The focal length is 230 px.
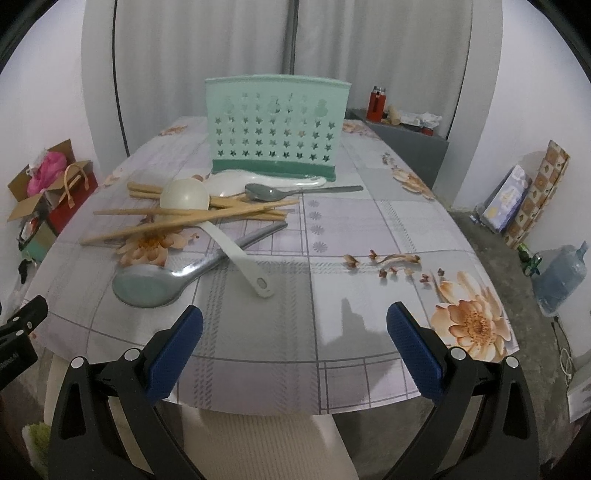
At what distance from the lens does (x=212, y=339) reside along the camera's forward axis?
14.6 cm

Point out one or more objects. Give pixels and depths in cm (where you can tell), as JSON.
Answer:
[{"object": "large steel spoon", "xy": [148, 286]}, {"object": "wooden chopsticks", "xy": [185, 219], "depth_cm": 21.0}, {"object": "green holder", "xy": [277, 129], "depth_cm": 26.4}, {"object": "small steel spoon", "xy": [266, 192], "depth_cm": 26.9}, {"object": "table", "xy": [369, 229], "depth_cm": 24.3}]

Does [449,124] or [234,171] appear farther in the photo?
[449,124]

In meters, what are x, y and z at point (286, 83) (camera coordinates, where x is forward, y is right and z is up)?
(0.218, -0.008, 0.190)

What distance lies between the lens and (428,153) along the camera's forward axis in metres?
1.018

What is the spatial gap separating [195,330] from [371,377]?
0.119 metres

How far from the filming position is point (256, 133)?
0.881 feet

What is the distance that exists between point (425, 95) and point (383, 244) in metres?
1.406

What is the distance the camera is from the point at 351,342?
15.2cm

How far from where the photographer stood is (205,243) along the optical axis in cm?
21.3

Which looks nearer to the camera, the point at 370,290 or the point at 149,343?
the point at 149,343

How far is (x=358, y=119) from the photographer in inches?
39.35

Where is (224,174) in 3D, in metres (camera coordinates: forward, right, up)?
(0.287, -0.094, 0.095)

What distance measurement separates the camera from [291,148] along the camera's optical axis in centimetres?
28.3

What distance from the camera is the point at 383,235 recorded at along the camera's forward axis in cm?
23.6

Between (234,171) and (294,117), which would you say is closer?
(294,117)

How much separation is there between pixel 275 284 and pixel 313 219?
9.6 centimetres

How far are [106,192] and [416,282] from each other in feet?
1.450
